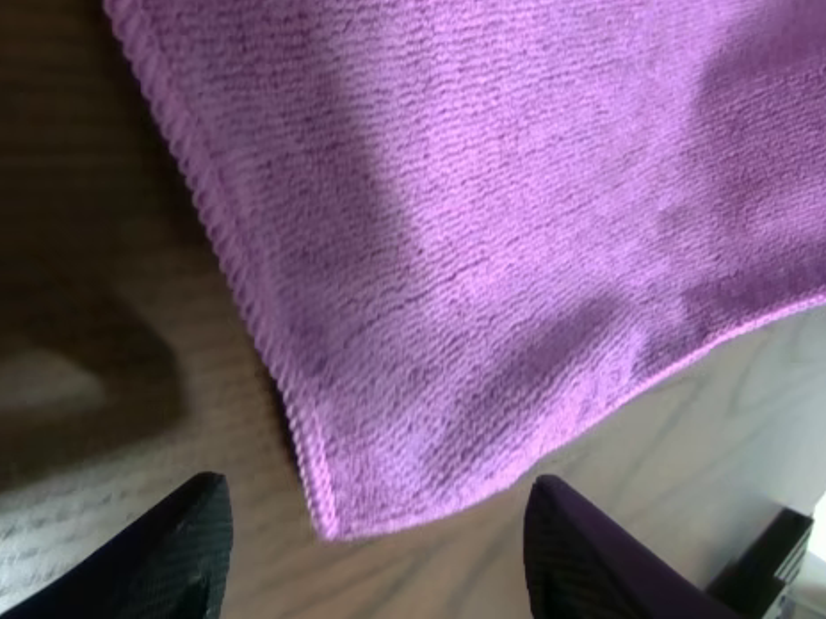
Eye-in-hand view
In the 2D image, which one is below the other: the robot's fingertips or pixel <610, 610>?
pixel <610, 610>

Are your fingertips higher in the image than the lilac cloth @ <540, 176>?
no

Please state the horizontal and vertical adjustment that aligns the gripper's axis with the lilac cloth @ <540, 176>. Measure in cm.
right by 4.4 cm, up by 3.5 cm

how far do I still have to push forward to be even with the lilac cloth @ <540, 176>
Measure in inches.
3.1 in

